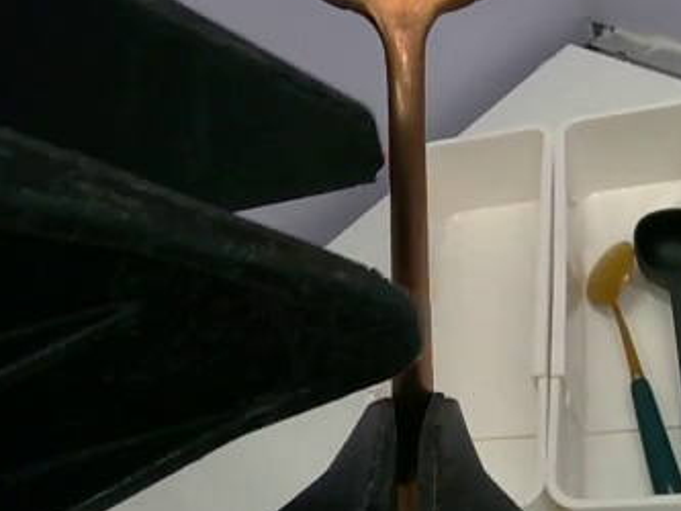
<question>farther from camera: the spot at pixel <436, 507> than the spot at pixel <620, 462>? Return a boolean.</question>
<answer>False</answer>
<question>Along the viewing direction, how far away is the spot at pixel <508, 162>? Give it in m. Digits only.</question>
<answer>0.540</answer>
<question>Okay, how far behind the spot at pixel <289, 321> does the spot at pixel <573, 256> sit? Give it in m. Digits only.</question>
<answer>0.372</answer>
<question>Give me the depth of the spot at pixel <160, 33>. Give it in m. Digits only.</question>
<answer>0.136</answer>
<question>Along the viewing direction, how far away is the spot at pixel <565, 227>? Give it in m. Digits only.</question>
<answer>0.452</answer>
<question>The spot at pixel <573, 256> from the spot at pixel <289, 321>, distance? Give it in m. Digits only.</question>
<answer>0.400</answer>
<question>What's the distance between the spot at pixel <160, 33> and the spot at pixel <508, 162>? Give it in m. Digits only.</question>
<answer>0.429</answer>
